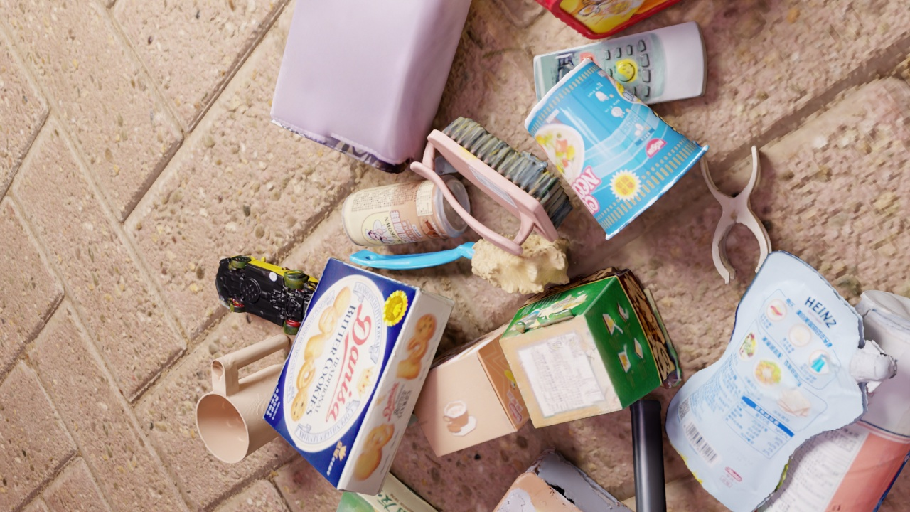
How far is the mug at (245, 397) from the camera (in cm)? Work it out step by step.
Edge pixels: (250, 345), (233, 463)
True size parallel to the image plane ≈ 13.8 cm
Apparent size = √((250 − 233)² + (463 − 345)²) = 119 px
Focal length ≈ 650 px
Distance from the camera = focal length × true size ÷ apparent size = 650 × 13.8 ÷ 119 = 75.4 cm
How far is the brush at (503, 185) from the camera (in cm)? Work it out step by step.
Edge pixels: (427, 137), (563, 219)
True size parallel to the image plane ≈ 13.2 cm
Apparent size = √((563 − 427)² + (219 − 137)²) = 159 px
Distance from the camera = focal length × true size ÷ apparent size = 650 × 13.2 ÷ 159 = 54.0 cm
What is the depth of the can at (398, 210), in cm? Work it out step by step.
Edge pixels: (342, 220), (469, 204)
True size parallel to the image plane ≈ 12.3 cm
Apparent size = √((469 − 342)² + (220 − 204)²) = 128 px
Distance from the camera = focal length × true size ÷ apparent size = 650 × 12.3 ÷ 128 = 62.5 cm
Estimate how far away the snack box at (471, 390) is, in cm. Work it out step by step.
Edge pixels: (413, 411), (514, 377)
True size parallel to the image plane ≈ 9.8 cm
Apparent size = √((514 − 413)² + (411 − 377)²) = 107 px
Distance from the camera = focal length × true size ÷ apparent size = 650 × 9.8 ÷ 107 = 59.5 cm
